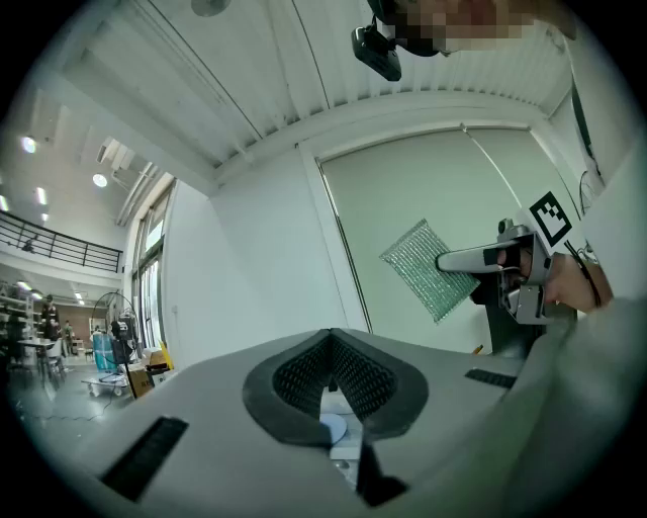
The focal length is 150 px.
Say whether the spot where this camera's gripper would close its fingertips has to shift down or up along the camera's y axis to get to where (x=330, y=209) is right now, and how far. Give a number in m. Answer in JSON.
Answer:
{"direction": "up", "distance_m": 0.381}

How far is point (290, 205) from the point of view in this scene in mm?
1148

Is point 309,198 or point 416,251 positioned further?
point 309,198

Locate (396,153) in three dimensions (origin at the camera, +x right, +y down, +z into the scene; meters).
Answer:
(0.655, -0.952, 1.173)

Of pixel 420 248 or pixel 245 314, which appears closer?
pixel 420 248

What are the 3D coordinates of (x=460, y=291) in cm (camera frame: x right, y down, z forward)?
(19.0, 5.0, 17.1)

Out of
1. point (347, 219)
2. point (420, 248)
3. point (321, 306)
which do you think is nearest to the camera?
point (420, 248)

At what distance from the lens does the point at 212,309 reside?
1.17 meters

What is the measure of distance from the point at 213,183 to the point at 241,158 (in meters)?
0.40

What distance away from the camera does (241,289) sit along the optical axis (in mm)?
1124

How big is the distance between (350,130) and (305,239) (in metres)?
1.10

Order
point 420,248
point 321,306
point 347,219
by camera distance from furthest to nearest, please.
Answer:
point 347,219 > point 321,306 > point 420,248

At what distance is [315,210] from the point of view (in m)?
1.08

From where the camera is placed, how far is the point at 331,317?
91.9 centimetres

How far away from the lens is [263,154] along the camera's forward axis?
50.13 inches

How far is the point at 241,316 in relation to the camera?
1.08 metres

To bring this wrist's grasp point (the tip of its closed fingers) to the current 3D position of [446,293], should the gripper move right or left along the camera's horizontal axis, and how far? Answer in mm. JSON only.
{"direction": "right", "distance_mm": 163}

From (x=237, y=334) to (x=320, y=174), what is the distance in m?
1.47

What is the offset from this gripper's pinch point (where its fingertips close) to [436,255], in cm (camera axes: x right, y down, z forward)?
(15.1, -5.5, 8.2)

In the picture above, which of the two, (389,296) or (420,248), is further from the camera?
(389,296)

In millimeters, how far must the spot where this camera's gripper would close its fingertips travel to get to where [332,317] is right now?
872

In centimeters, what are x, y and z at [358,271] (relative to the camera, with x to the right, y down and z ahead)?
(24.4, 11.2, 111.4)

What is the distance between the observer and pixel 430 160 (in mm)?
1083

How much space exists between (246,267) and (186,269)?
0.96 meters

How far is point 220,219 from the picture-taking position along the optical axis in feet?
4.36

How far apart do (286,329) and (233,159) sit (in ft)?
5.61

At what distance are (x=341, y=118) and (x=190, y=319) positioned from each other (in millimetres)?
2456
